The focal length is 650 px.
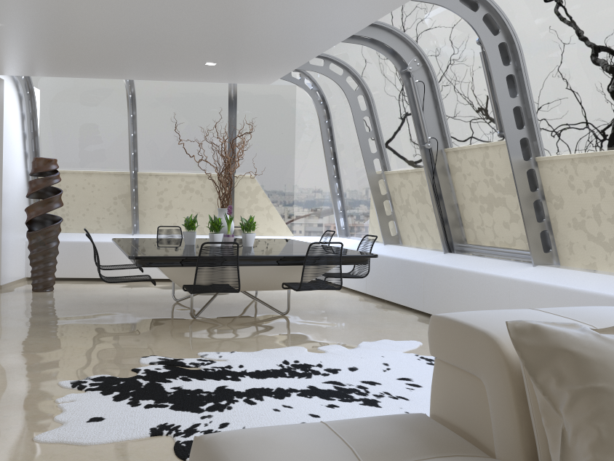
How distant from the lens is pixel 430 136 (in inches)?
287

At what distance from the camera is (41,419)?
12.1ft

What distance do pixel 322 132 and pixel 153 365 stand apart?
5.96 m

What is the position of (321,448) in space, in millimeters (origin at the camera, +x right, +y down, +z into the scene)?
(47, 682, 2045)

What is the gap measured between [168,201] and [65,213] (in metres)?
1.65

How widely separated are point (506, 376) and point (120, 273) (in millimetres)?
8730

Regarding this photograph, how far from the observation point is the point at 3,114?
8826 millimetres

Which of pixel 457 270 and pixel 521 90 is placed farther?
pixel 457 270

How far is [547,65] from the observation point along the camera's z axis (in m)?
5.59

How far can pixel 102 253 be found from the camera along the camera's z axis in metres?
9.99

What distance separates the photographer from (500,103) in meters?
5.86

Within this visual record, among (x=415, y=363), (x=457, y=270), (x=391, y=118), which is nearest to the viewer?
(x=415, y=363)

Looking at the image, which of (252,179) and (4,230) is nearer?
(4,230)

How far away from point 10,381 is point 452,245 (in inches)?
194

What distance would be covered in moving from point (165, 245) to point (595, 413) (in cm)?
618

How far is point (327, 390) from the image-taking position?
4.35 meters

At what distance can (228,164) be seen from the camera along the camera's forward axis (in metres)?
7.53

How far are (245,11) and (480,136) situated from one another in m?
2.81

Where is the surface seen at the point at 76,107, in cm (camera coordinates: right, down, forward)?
(-356, -190, 985)

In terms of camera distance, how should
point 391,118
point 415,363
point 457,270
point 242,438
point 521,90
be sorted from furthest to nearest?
point 391,118, point 457,270, point 521,90, point 415,363, point 242,438

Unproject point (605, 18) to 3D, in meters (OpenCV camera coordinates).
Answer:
(2.27, -1.61, 4.89)

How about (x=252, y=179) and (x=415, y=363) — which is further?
(x=252, y=179)

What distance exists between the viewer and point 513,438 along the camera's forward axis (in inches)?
79.7
